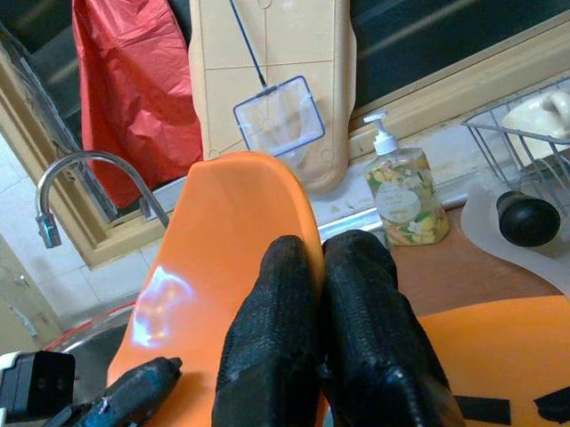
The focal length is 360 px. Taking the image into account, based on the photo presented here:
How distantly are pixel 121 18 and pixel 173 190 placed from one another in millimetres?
337

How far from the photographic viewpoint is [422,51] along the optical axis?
58.1 cm

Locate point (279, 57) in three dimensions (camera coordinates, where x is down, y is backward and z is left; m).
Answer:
(-0.247, -0.574, 0.009)

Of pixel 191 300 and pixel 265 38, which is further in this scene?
pixel 265 38

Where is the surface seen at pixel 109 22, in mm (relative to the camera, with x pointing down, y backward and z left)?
(-352, -667, 328)

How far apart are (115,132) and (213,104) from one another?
0.855 feet

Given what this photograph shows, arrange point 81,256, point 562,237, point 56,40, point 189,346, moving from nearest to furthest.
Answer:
1. point 189,346
2. point 562,237
3. point 56,40
4. point 81,256

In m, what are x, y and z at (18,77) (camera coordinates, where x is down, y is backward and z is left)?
(-0.290, -0.779, 0.582)

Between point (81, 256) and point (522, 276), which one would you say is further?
point (81, 256)

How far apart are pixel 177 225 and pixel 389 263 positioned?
182 millimetres

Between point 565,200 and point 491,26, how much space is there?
0.325m

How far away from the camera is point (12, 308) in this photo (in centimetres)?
86.4

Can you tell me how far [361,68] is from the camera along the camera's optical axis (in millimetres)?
605

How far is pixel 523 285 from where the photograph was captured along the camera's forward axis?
325 millimetres

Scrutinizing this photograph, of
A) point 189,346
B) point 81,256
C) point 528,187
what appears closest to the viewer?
point 189,346

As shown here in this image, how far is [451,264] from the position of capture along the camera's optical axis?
0.410m

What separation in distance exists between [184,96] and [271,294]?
0.673 metres

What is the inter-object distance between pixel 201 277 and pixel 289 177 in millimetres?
143

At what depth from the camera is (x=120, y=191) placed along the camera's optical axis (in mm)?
751

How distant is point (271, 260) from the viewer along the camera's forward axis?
0.083 meters

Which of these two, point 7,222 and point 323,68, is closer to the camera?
point 323,68

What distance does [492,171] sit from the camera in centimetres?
52.2

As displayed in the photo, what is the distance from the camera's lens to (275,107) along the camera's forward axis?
1.865 feet
